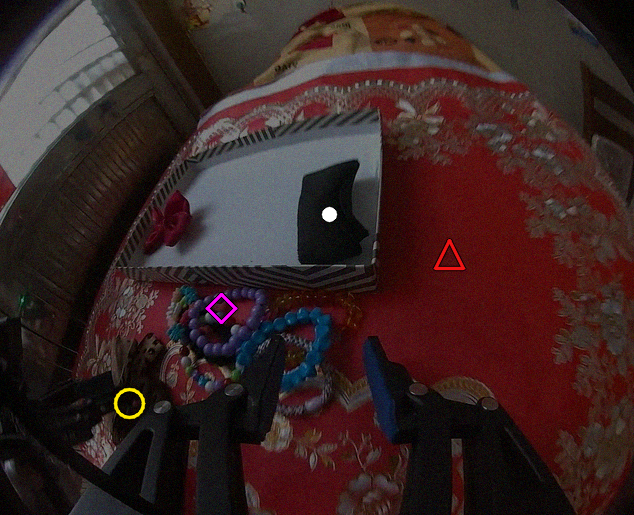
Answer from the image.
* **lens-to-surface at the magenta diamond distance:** 199 millimetres
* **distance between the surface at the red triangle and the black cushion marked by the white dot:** 94 millimetres
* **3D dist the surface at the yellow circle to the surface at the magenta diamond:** 130 millimetres
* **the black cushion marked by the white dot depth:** 166 millimetres
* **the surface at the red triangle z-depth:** 162 millimetres
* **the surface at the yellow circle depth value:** 147 millimetres
